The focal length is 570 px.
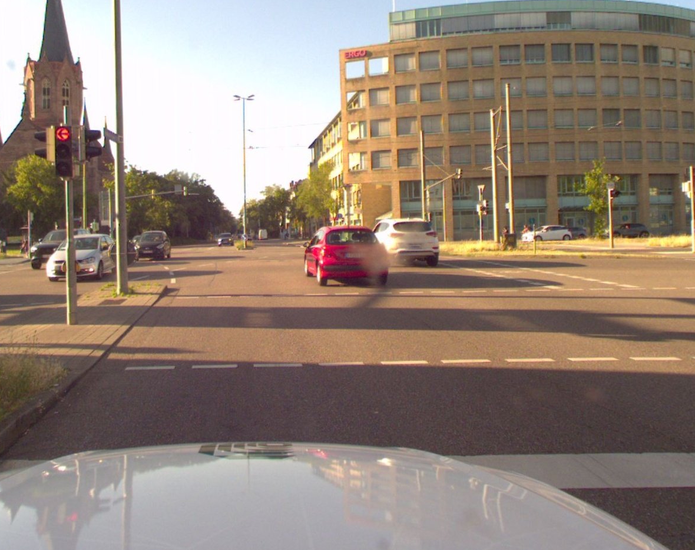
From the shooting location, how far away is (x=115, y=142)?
12.1 m

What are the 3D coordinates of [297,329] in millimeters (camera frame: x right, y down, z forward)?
(-788, 785, 8450)

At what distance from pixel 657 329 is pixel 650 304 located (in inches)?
115

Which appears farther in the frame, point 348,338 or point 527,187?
point 527,187

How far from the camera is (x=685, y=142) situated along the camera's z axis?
71506 millimetres

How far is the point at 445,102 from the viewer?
64.2 m

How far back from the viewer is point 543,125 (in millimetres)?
65539

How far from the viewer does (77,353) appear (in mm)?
6596

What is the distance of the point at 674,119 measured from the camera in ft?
232

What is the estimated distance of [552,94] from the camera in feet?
214

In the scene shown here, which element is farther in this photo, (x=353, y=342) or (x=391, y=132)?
(x=391, y=132)

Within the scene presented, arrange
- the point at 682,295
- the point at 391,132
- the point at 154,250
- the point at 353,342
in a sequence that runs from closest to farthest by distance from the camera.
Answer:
the point at 353,342, the point at 682,295, the point at 154,250, the point at 391,132

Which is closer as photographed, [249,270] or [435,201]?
[249,270]

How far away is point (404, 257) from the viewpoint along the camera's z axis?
1933cm

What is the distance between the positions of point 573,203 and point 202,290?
60823mm

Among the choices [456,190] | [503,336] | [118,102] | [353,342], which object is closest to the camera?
[353,342]

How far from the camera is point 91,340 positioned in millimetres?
7404

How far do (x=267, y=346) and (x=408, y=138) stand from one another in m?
60.2

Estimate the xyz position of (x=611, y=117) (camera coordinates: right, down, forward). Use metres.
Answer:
(27.49, -17.05, 67.15)

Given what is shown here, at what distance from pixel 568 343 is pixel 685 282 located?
29.9 ft

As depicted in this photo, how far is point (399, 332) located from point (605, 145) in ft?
216

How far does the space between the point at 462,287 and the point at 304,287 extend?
364cm

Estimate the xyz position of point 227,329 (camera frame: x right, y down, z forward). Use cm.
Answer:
(-184, 80, 842)
